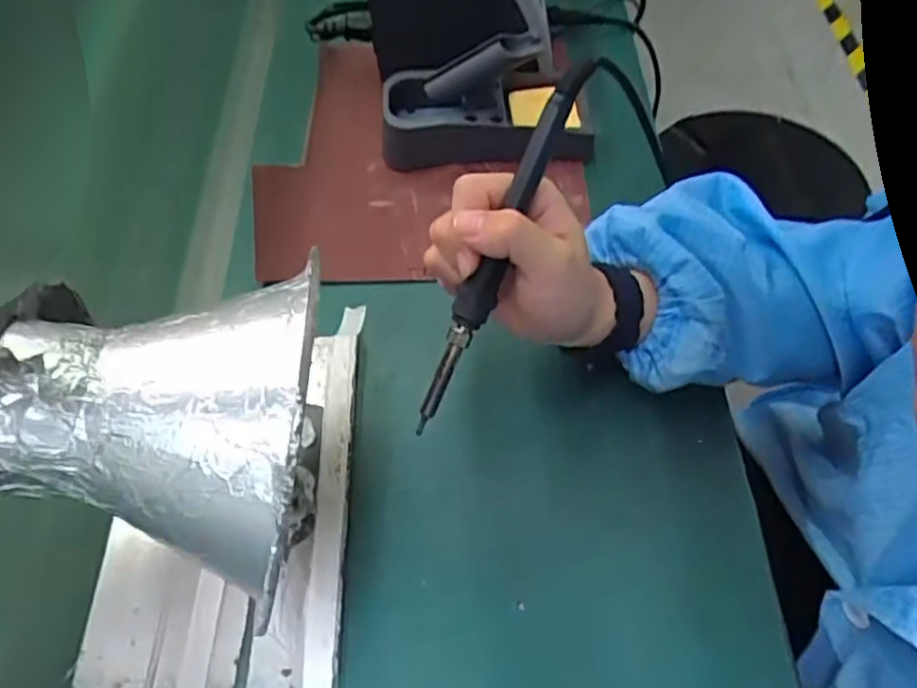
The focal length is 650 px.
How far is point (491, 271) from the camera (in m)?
0.33
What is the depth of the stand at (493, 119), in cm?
50.9
